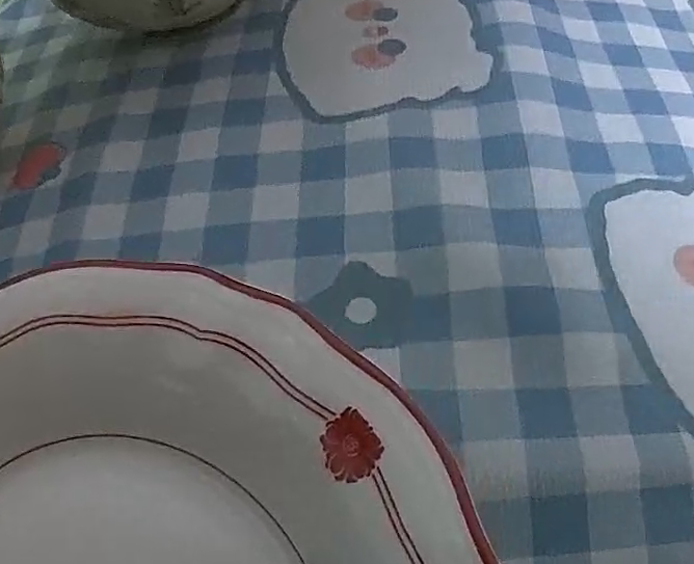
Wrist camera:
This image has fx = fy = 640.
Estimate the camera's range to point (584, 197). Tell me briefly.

From the lens, point (584, 197) is about 19.0cm away.

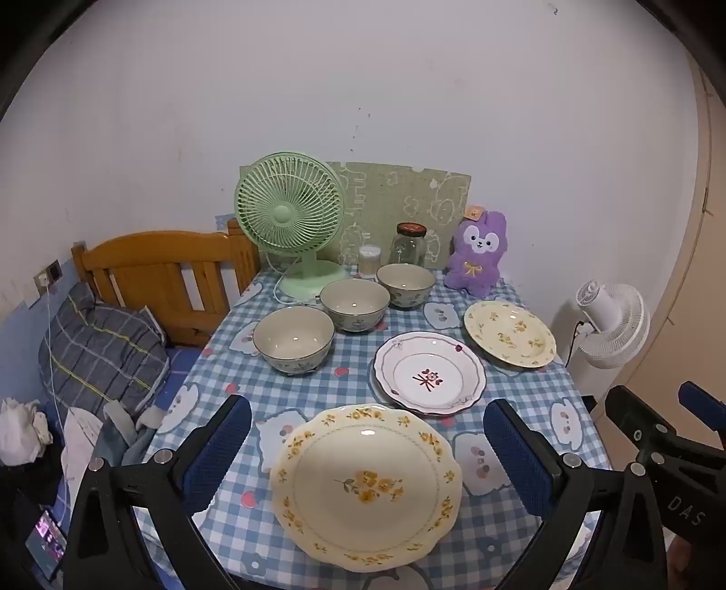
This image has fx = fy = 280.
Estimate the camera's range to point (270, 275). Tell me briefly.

From the lens, point (270, 275) is about 70.1cm away.

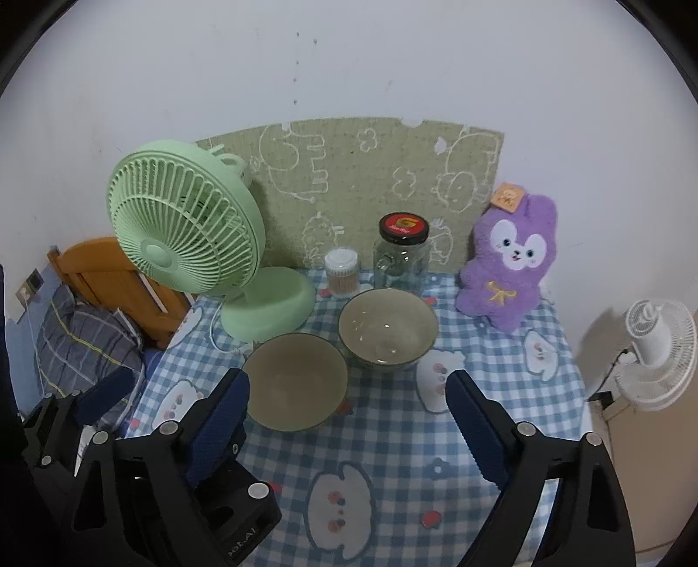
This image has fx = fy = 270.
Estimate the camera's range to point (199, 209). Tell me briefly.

From the lens, point (199, 209) is about 20.3cm away.

